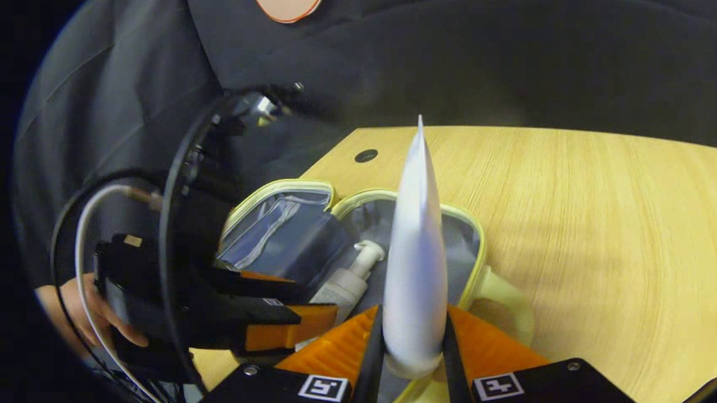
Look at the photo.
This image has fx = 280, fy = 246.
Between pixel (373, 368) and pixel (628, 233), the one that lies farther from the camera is pixel (628, 233).
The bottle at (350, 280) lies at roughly 285 millimeters from the camera.
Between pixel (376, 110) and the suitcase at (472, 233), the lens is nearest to the suitcase at (472, 233).
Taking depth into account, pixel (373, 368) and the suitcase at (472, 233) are 216 millimeters apart.
